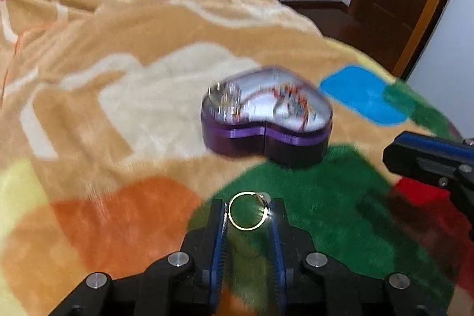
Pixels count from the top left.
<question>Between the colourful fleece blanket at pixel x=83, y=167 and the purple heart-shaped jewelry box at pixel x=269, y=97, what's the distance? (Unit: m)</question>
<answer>0.160 meters</answer>
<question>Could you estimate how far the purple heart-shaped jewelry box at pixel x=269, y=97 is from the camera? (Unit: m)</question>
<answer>0.235 meters</answer>
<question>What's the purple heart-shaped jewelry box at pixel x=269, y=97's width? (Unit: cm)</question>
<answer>9.9 centimeters</answer>
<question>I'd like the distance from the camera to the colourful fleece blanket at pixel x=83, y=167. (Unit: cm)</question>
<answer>16.0 centimeters</answer>
